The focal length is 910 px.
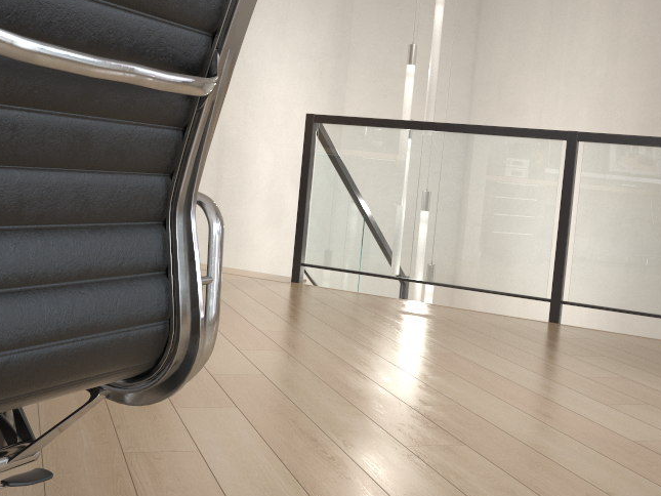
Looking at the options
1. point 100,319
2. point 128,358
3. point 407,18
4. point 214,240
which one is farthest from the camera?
point 407,18

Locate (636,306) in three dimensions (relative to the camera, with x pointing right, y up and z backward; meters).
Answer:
(1.54, -0.30, -4.58)

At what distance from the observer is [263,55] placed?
6581 millimetres

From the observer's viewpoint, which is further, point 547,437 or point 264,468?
point 547,437

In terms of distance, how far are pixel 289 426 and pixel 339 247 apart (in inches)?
112

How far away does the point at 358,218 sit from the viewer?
17.1 ft

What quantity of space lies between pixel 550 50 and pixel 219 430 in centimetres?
548

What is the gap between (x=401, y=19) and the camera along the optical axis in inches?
314

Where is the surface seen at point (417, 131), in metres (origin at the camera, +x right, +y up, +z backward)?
(0.49, 0.65, -5.04)

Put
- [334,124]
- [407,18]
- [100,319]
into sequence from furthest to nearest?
[407,18] > [334,124] > [100,319]

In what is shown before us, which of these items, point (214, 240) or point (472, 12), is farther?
point (472, 12)

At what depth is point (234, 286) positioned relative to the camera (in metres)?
5.02

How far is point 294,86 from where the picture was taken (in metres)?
7.05

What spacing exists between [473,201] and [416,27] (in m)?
3.55

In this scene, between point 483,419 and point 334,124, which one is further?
point 334,124

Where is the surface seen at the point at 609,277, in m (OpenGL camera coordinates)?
(1.42, -0.15, -4.63)

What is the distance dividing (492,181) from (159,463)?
3.15 m

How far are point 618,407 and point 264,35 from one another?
14.2ft

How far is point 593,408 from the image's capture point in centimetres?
298

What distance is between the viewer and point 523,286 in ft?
15.8

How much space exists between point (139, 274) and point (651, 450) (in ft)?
6.40

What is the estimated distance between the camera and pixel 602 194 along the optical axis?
462 centimetres

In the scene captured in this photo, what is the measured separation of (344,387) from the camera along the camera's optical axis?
2964 millimetres
